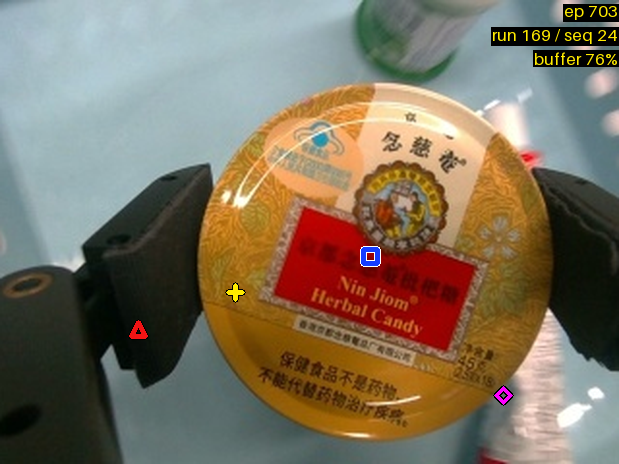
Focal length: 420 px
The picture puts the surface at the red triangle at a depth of seven centimetres.
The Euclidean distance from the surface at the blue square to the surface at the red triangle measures four centimetres.
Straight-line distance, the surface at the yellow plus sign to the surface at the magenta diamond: ten centimetres.
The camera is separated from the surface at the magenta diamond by thirteen centimetres.
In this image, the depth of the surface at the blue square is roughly eight centimetres.
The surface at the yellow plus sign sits eight centimetres from the camera.
